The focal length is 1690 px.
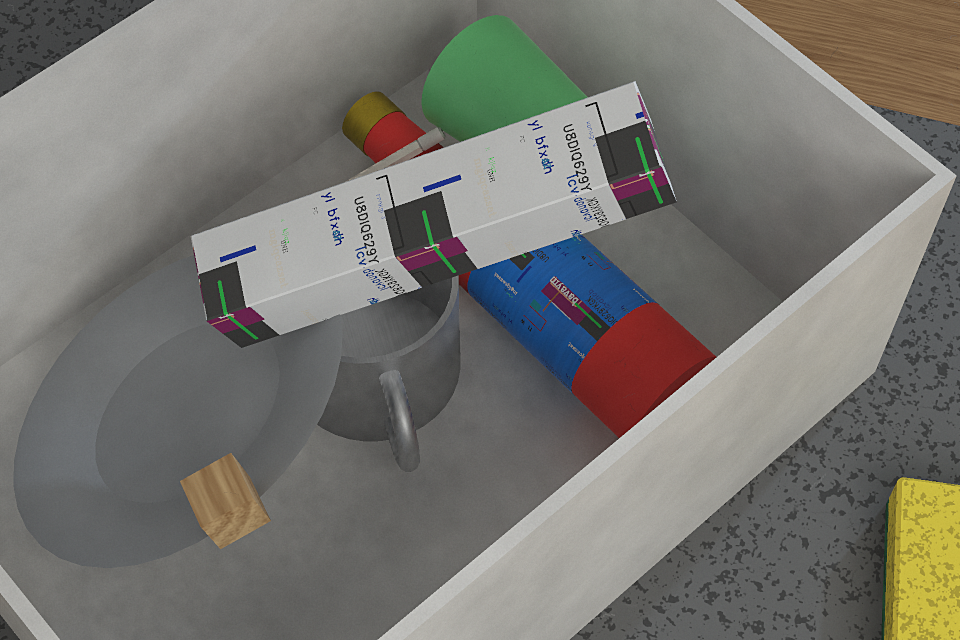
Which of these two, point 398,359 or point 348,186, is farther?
point 398,359

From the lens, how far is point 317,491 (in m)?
0.816

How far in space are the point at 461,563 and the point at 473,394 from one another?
90 millimetres

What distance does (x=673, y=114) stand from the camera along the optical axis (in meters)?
0.842

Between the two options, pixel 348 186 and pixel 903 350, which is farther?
pixel 903 350

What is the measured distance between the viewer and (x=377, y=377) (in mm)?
774

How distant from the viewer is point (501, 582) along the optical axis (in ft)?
2.104

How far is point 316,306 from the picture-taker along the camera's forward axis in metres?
0.730

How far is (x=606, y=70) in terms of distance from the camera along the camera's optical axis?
34.18 inches

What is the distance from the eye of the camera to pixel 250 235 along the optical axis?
72.4 cm

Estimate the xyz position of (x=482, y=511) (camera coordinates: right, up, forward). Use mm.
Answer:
(1, -92, 810)

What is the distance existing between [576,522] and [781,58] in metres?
0.231

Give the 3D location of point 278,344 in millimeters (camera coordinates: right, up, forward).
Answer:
(-91, -11, 762)

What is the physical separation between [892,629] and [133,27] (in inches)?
16.92

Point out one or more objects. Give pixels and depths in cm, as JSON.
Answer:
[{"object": "plate", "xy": [160, 420], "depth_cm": 76.8}]

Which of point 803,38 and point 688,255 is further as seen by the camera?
point 803,38

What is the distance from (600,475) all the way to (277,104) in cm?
32.1

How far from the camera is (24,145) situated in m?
0.749
